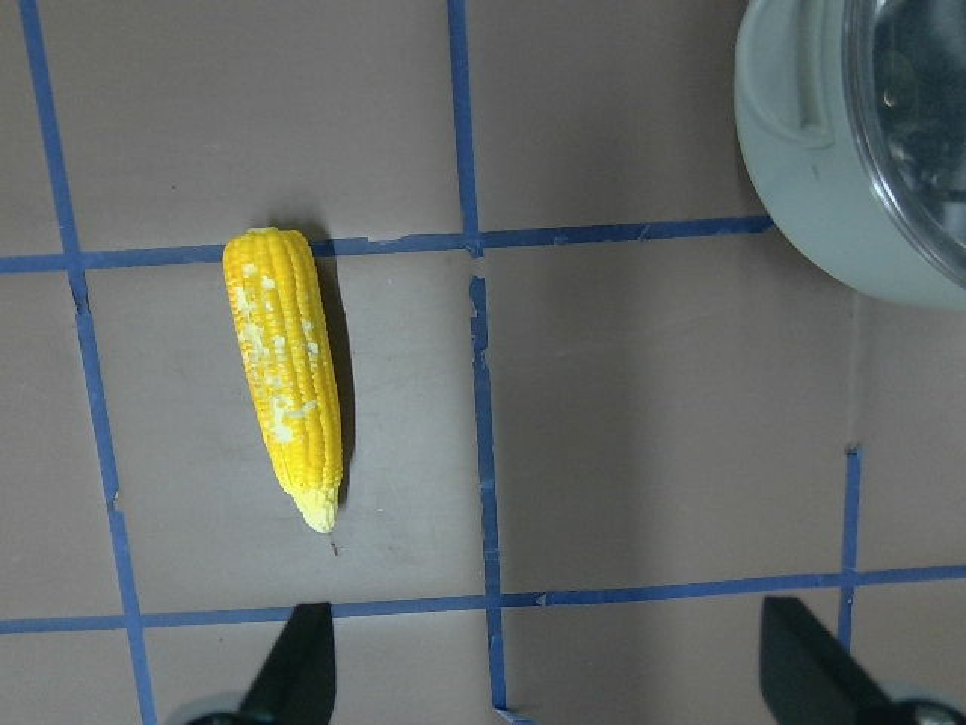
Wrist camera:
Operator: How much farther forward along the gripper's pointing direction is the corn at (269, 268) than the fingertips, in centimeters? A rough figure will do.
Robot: That'd be 23 centimeters.
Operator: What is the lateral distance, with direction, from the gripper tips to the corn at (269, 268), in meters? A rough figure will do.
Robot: Something like 0.13 meters left.
